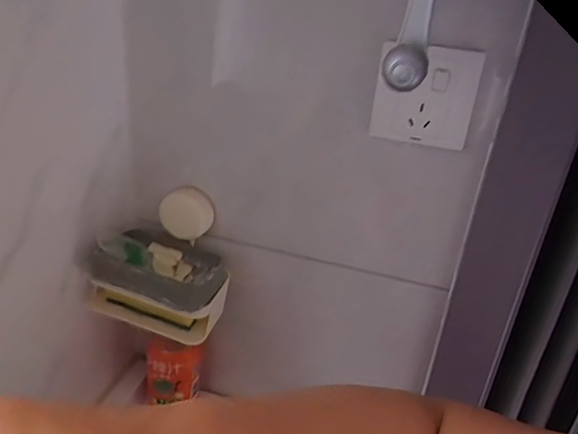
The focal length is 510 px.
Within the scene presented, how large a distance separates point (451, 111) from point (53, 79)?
356 mm

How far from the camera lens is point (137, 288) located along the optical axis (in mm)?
491

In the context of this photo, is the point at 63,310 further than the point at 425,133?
Yes

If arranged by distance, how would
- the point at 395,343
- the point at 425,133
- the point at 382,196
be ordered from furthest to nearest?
the point at 395,343 > the point at 382,196 > the point at 425,133

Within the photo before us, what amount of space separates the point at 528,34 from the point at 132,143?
40.0 centimetres

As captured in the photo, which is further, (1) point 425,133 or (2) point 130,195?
(2) point 130,195

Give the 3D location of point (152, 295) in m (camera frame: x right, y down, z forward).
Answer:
(-0.130, 0.075, 0.488)

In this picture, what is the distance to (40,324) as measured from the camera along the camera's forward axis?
1.583 ft

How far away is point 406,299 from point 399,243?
0.190 ft

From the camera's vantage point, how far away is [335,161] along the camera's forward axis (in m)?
0.501

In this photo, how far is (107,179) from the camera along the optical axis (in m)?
0.541

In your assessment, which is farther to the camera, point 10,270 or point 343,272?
point 343,272

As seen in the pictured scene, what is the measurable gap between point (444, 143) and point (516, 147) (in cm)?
10.4

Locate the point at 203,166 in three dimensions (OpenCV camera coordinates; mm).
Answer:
(-98, -58, 587)

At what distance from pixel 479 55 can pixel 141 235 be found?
378 millimetres

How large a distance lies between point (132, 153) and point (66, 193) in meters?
0.099

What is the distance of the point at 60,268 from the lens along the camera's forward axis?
496mm

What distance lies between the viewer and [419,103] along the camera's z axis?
426mm

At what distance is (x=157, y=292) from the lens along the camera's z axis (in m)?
0.487

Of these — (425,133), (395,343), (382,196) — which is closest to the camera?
(425,133)

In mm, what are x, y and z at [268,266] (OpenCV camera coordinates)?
(-22, 54, 560)

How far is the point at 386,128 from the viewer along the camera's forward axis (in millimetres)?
449

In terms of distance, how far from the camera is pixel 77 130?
50.6cm
